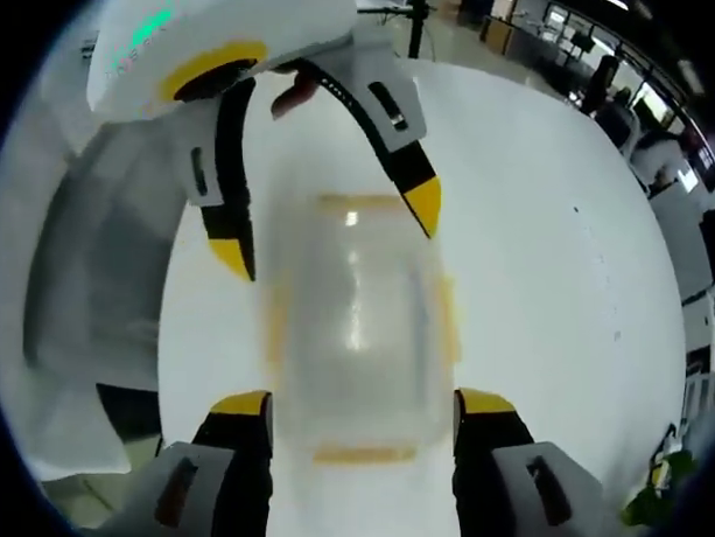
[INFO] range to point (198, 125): 8.6 centimetres
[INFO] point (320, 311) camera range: 21.8 centimetres
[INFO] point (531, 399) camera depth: 18.0 centimetres
